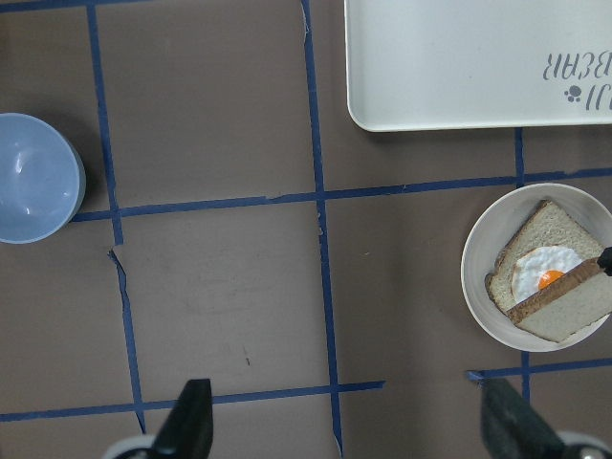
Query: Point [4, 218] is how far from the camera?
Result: It's 49.5cm away.
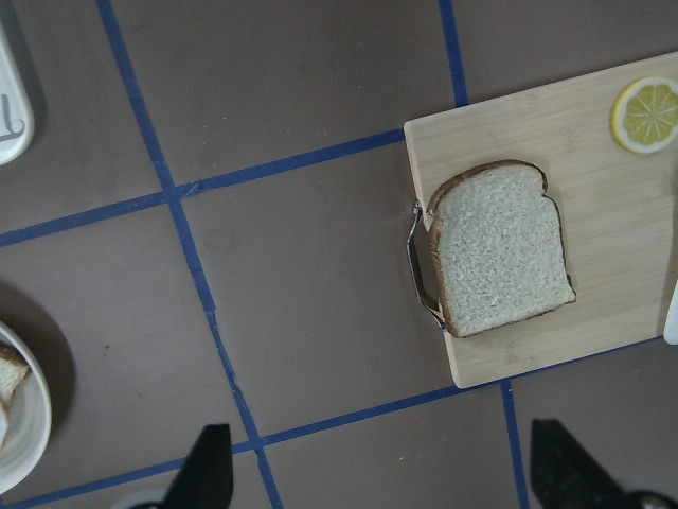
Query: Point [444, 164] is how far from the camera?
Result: It's 37.8cm away.
